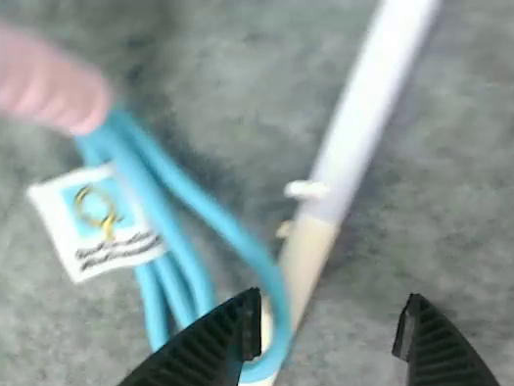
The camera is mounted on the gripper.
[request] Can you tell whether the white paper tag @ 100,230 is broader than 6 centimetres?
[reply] no
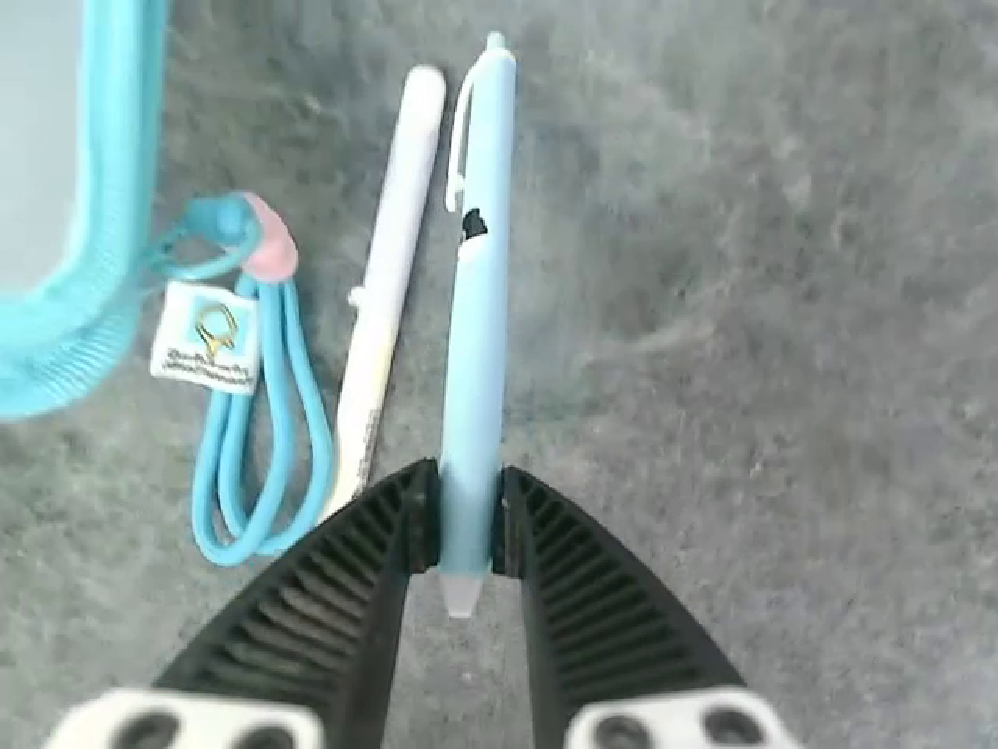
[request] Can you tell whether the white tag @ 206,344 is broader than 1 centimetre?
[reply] yes
